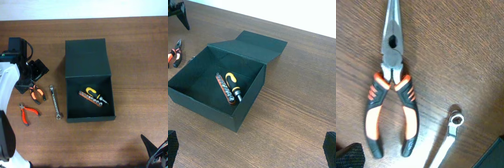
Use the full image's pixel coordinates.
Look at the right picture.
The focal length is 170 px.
the wrench seen at (451,134) distance along gripper axis - 7.8 centimetres
the wrench seen at (451,134) side-to-side offset - 0.9 centimetres right
